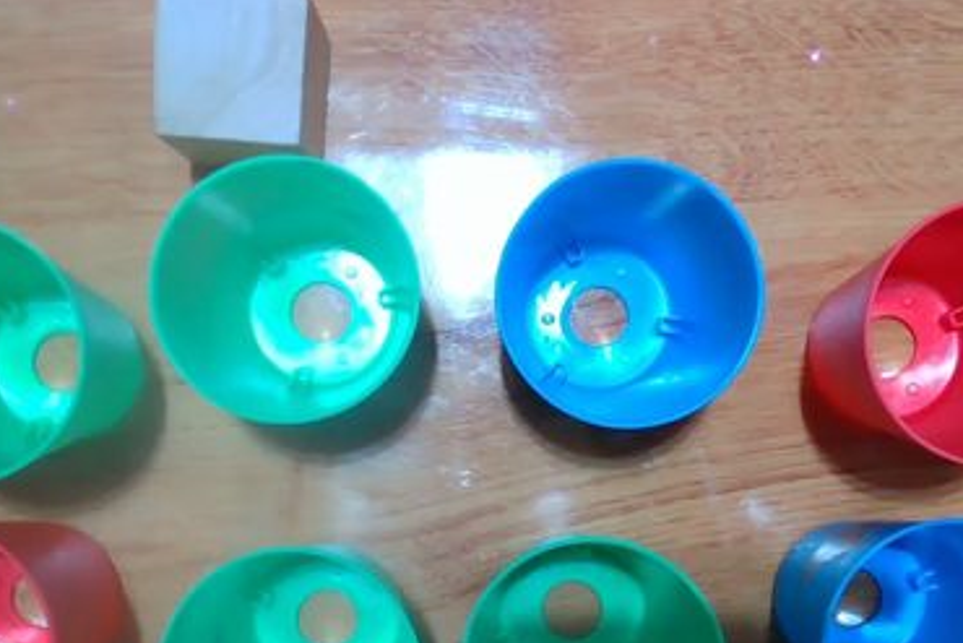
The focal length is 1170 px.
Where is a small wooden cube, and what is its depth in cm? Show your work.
Pixel: (243, 53)
Edge pixels: (154, 75), (329, 75)
Apparent size = 329 − 154 = 175 px
Physical size ≈ 5.9 cm
Distance from the camera = focal length × physical size ÷ apparent size = 1170 × 5.9 ÷ 175 = 39.4 cm
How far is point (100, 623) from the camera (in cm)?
39.7
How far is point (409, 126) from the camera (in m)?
0.425
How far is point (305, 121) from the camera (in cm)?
38.4
